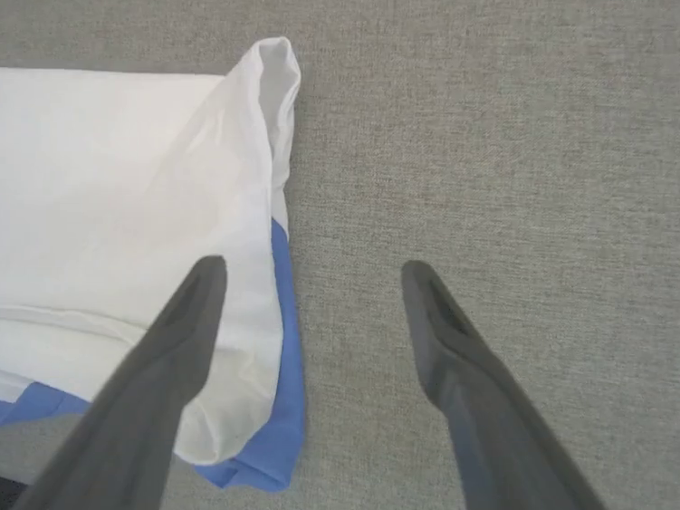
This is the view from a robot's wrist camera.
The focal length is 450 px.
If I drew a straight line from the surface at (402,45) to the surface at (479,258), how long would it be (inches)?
Approx. 3.8 inches.
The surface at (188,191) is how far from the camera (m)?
Approx. 0.183 meters.
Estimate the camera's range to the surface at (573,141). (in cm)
Approx. 17.8 centimeters.
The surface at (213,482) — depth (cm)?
Approx. 18.7 centimeters.
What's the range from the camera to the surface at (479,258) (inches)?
Approx. 7.1 inches.
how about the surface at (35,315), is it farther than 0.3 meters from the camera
No.
